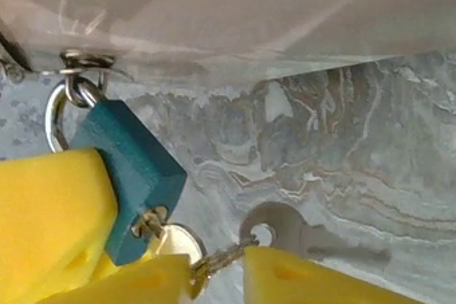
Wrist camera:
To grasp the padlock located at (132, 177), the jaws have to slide left.
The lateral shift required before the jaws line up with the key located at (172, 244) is 0.9 centimetres to the left.
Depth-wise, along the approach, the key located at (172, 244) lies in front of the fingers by 0.9 centimetres.
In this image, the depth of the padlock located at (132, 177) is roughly 10.2 centimetres.
